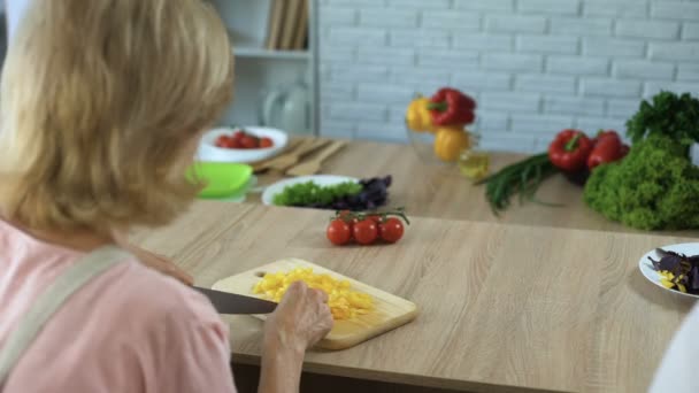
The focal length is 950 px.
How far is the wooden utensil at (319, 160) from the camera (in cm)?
283.8
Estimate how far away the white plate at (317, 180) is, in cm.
263.9
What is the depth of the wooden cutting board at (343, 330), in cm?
159.2
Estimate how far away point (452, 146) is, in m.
2.86
